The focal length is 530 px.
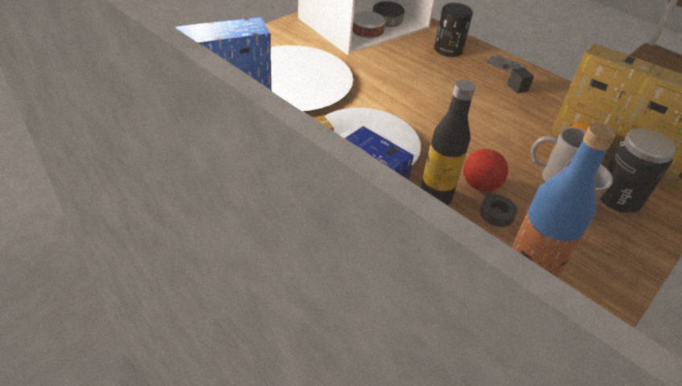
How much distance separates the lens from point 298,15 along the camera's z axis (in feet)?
4.59

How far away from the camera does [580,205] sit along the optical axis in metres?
0.66

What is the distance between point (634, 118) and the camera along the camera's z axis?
0.99 m

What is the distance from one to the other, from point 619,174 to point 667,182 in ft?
0.58

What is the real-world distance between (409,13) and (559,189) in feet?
3.03

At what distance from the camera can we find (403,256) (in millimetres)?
360

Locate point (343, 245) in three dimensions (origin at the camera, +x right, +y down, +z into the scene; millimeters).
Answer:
(2, 41, 410)

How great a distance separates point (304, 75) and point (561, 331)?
995 mm

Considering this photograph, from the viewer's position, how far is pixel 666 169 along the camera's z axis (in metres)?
0.88

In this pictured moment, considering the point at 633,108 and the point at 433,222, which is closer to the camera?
the point at 433,222

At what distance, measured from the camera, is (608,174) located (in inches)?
34.91

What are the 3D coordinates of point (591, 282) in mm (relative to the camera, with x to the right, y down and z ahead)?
(394, 141, 833)

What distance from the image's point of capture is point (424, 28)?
1401 mm

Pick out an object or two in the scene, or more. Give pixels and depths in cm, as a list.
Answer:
- block (520, 80): 119.0 cm
- can (453, 29): 125.7 cm
- bottle (564, 205): 65.9 cm

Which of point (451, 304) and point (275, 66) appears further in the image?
point (275, 66)

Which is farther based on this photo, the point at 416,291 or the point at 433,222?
the point at 416,291

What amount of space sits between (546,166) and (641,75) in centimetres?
22.2

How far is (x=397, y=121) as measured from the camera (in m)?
1.07
